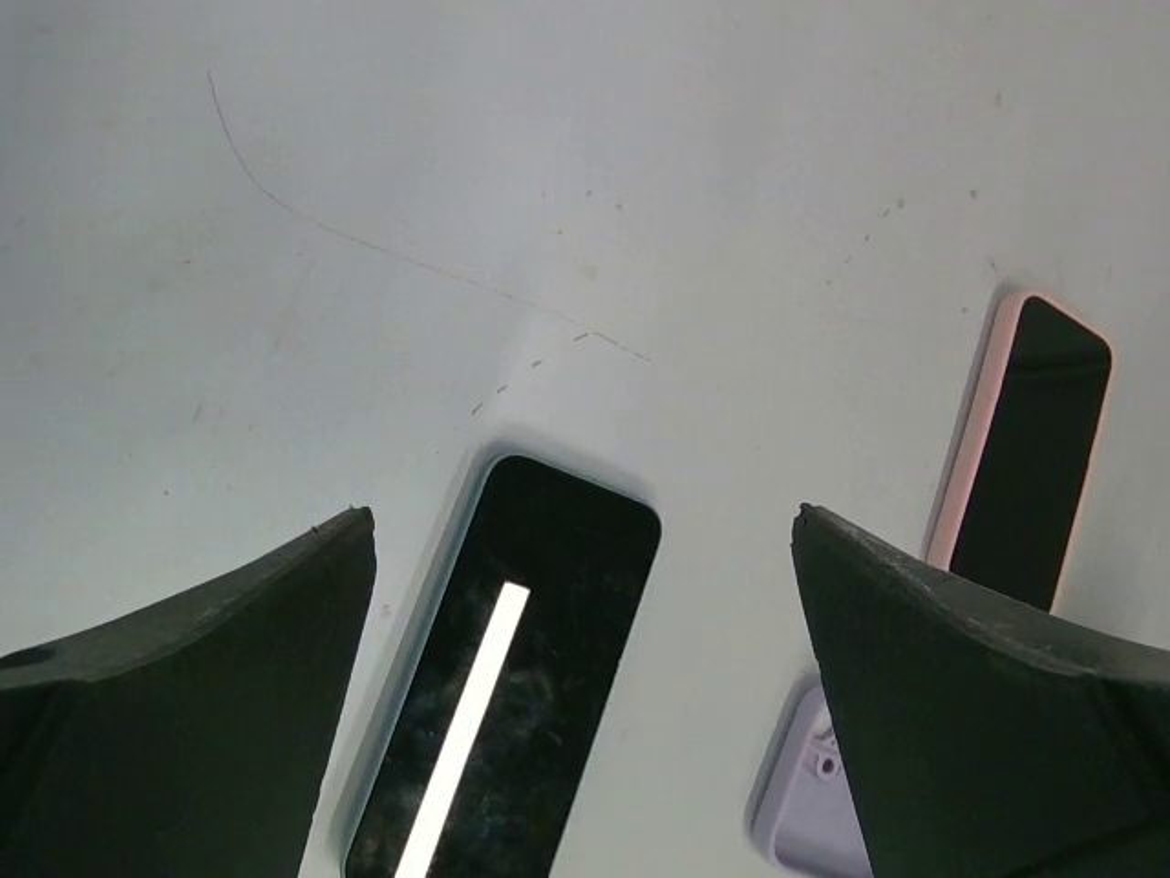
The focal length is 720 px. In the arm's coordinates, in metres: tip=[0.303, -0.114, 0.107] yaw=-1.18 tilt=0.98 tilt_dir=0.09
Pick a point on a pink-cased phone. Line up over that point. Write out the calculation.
Pink-cased phone: at (940, 549)
Going straight down, the gripper lands at: (476, 509)
Gap right in the image ~ 0.207 m
Gap up in the image ~ -0.025 m
Image right, in the arm's axes = (cos(yaw), sin(yaw)) = (cos(-1.18), sin(-1.18)) = (0.381, -0.925)
Image up, in the arm's axes = (-sin(yaw), cos(yaw)) = (0.925, 0.381)
Move = gap right * image right + gap up * image up = 0.207 * (0.381, -0.925) + (-0.025) * (0.925, 0.381) = (0.056, -0.201) m
Goal = tip + move = (0.303, -0.114) + (0.056, -0.201) = (0.359, -0.315) m
Length of the move = sqrt(0.056**2 + (-0.201)**2) = 0.209 m
Lined up before moving (within 0.02 m)? 0.209 >= 0.02, so no
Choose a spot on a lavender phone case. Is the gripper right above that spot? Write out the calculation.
Lavender phone case: at (807, 831)
Going straight down, the gripper lands at: (476, 509)
Gap right in the image ~ 0.142 m
Gap up in the image ~ -0.139 m
Image right, in the arm's axes = (cos(yaw), sin(yaw)) = (cos(-1.18), sin(-1.18)) = (0.381, -0.925)
Image up, in the arm's axes = (-sin(yaw), cos(yaw)) = (0.925, 0.381)
Move = gap right * image right + gap up * image up = 0.142 * (0.381, -0.925) + (-0.139) * (0.925, 0.381) = (-0.074, -0.184) m
Goal = tip + move = (0.303, -0.114) + (-0.074, -0.184) = (0.229, -0.298) m
Length of the move = sqrt((-0.074)**2 + (-0.184)**2) = 0.198 m
Lined up (within 0.02 m)? 0.198 >= 0.02, so no
